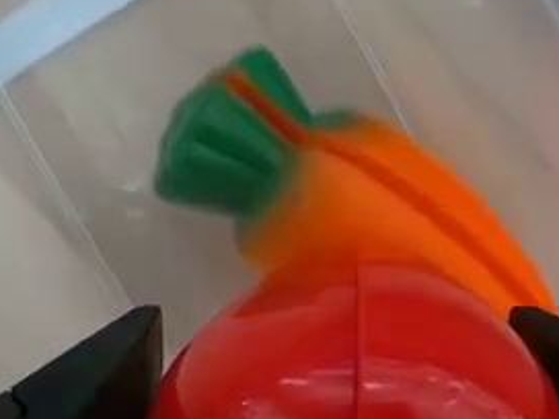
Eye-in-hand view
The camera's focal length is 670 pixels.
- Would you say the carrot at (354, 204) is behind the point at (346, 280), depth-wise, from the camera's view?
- Yep
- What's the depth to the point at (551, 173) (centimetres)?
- 16.5 cm
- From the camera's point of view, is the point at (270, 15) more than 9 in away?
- Nope
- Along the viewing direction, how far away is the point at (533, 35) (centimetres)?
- 16.1 cm
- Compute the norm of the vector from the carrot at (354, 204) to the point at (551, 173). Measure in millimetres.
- 72 mm
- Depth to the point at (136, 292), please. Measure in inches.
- 6.4 in
